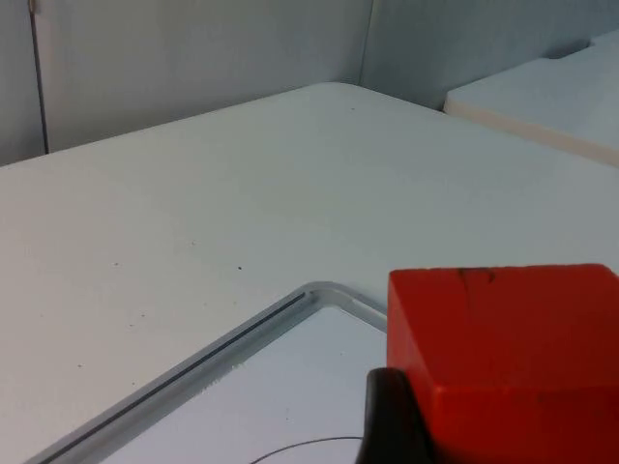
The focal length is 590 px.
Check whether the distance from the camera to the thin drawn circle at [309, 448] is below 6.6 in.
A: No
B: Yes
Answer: A
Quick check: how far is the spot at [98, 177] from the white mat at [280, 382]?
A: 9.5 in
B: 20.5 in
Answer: A
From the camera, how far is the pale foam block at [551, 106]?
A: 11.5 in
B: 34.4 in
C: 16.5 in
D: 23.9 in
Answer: B
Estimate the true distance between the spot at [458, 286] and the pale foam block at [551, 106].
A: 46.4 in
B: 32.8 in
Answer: B
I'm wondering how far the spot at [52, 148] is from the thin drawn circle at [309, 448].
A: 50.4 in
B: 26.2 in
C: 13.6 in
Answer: C
